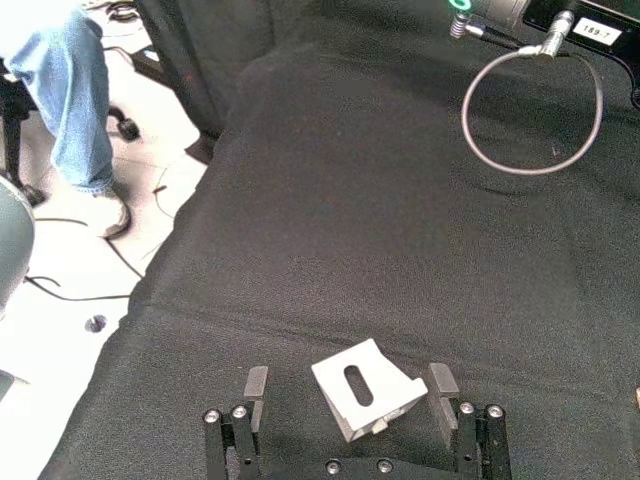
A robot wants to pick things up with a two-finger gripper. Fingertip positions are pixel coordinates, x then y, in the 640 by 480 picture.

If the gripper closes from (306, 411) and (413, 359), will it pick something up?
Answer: Yes

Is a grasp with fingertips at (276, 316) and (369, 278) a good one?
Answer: No

